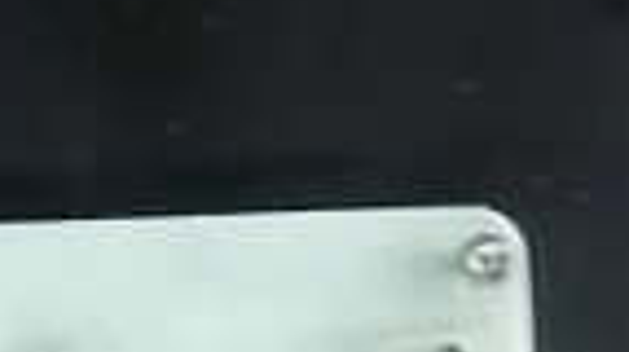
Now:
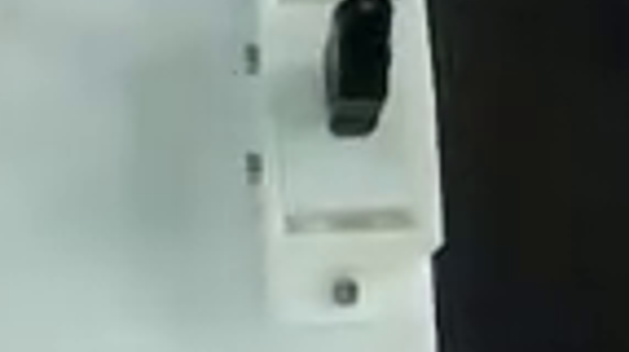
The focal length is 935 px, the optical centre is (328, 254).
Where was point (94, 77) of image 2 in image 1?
out of view
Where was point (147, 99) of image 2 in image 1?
out of view
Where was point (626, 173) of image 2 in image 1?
out of view
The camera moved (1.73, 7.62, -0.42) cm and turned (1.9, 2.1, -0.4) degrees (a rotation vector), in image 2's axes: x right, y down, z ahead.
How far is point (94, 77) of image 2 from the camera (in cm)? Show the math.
In image 1: out of view, so can't triangulate
Depth ≈ 17.2 cm
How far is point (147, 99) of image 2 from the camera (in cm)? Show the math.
In image 1: out of view, so can't triangulate
Depth ≈ 17.3 cm
